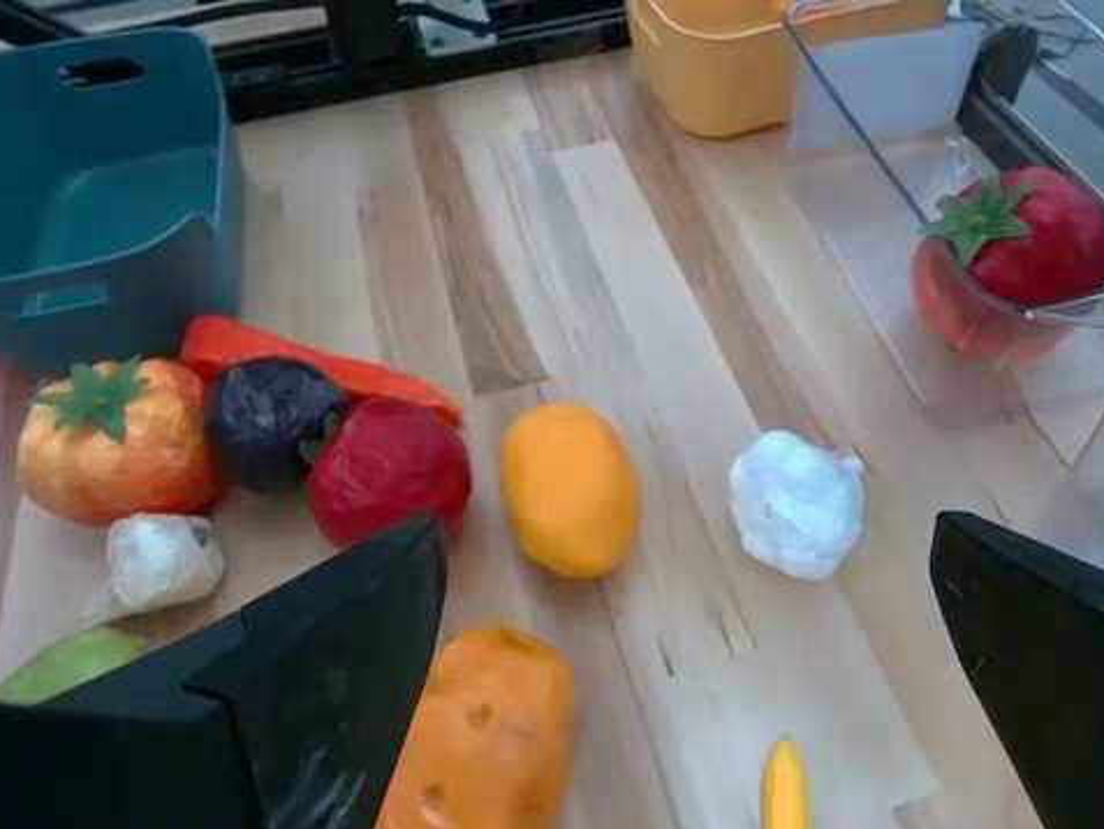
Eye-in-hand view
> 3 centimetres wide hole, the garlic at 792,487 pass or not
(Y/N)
N.
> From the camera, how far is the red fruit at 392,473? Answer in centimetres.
The camera is 29.5 centimetres from the red fruit at 392,473.
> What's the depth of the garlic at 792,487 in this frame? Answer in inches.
It's 11.8 inches away.
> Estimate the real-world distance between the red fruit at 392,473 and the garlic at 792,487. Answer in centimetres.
Best guess: 15.9 centimetres.
